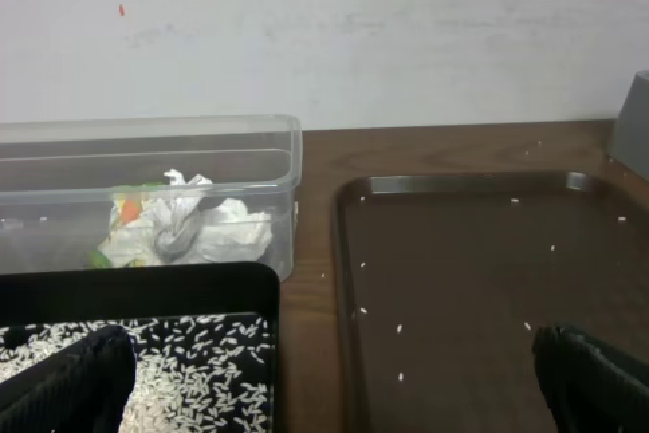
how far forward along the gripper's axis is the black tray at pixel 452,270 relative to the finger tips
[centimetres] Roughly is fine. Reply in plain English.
To be level with the black tray at pixel 452,270, the gripper must still advance 23 cm.
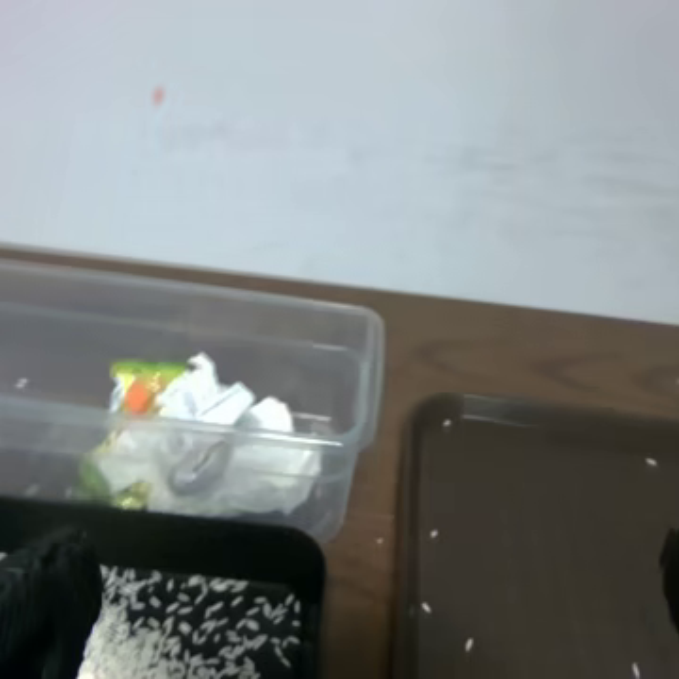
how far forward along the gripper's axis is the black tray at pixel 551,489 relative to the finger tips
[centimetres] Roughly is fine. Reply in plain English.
To be level with the black tray at pixel 551,489, the gripper must still advance 27 cm.
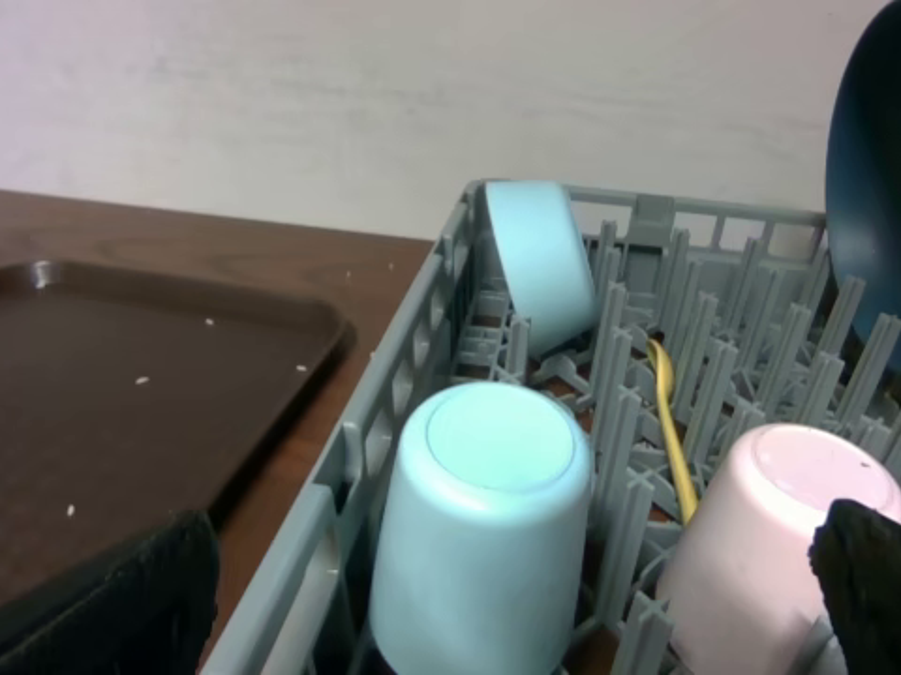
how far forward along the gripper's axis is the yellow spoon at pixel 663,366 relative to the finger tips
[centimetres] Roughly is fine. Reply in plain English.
To be level with the yellow spoon at pixel 663,366, the gripper must still advance 27 cm.
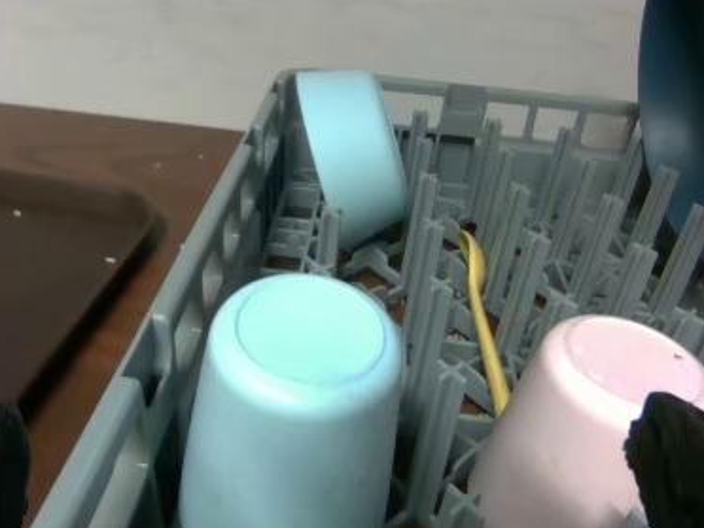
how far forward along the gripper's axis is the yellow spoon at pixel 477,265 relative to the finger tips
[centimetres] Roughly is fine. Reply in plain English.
To be level with the yellow spoon at pixel 477,265, the gripper must still advance 27 cm.
